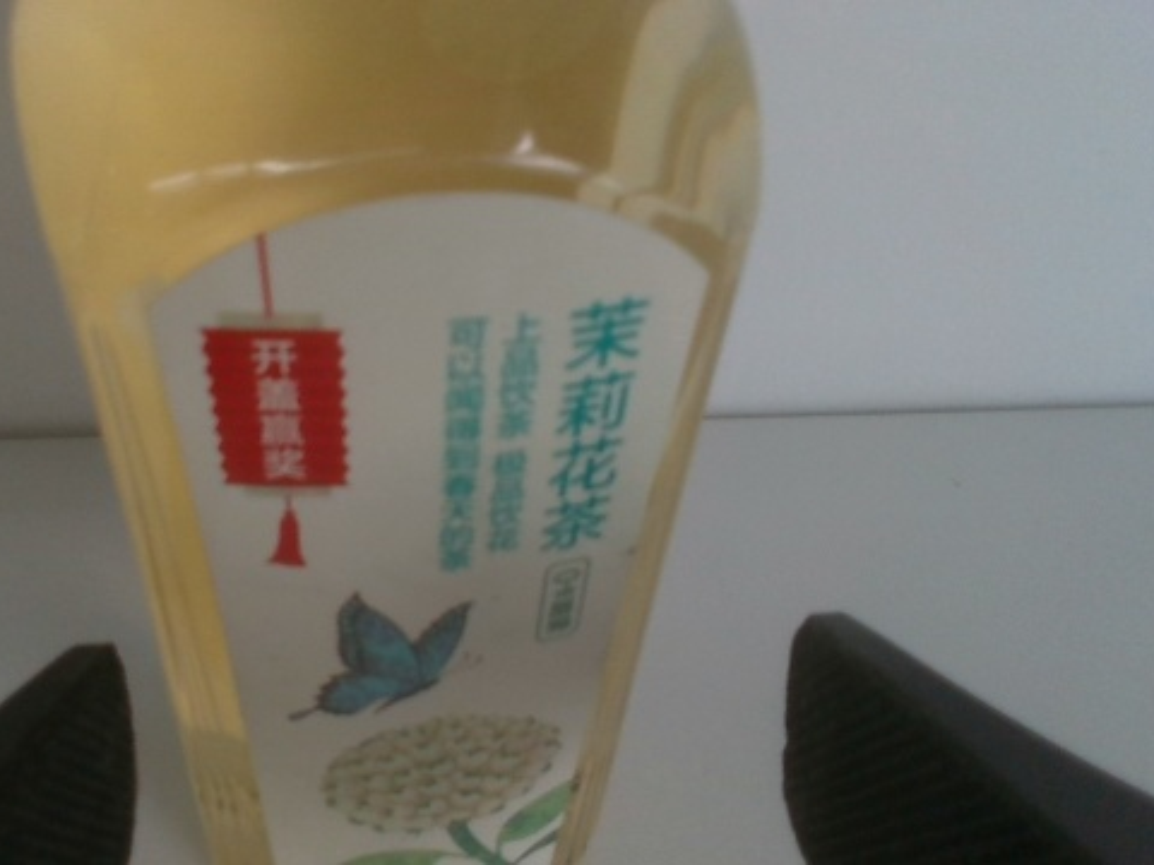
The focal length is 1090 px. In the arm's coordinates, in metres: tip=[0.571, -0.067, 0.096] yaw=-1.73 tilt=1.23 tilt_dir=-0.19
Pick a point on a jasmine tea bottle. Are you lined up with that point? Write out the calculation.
Jasmine tea bottle: at (385, 433)
Going straight down, the gripper lands at: (467, 715)
Gap right in the picture ≈ -0.011 m
Gap up in the picture ≈ 0.002 m
Picture right, in the arm's axes = (cos(yaw), sin(yaw)) = (cos(-1.73), sin(-1.73)) = (-0.159, -0.987)
Picture up, in the arm's axes = (-sin(yaw), cos(yaw)) = (0.987, -0.159)
Move = gap right × picture right + gap up × picture up = -0.011 × (-0.159, -0.987) + 0.002 × (0.987, -0.159) = (0.004, 0.011) m
Goal = tip + move = (0.571, -0.067) + (0.004, 0.011) = (0.575, -0.056) m
Length of the move = √(0.004² + 0.011²) = 0.012 m
Lined up (within 0.02 m)? 0.012 < 0.02, so yes
